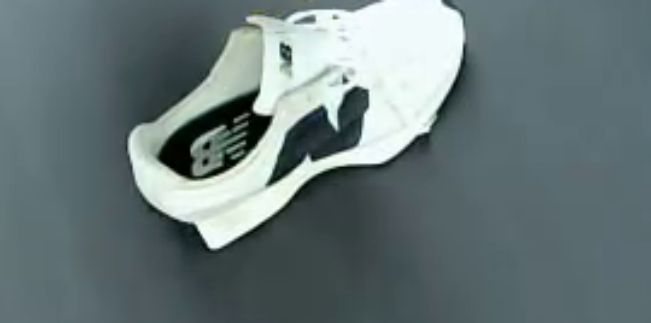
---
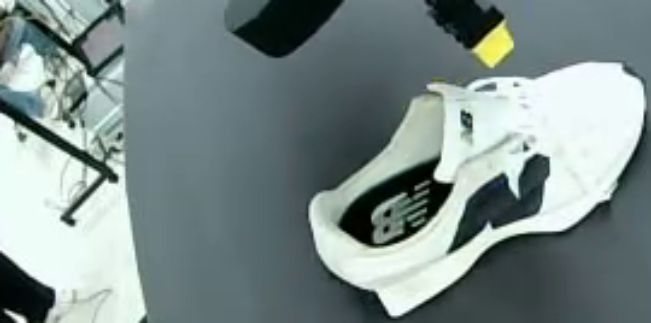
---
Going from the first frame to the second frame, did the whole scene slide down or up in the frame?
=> Down.
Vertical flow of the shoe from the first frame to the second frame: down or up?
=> Down.
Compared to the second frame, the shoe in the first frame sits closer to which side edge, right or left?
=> Left.
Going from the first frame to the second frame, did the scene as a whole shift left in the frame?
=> No.
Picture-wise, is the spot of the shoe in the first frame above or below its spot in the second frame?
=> Above.
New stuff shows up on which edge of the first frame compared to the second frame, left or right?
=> Right.
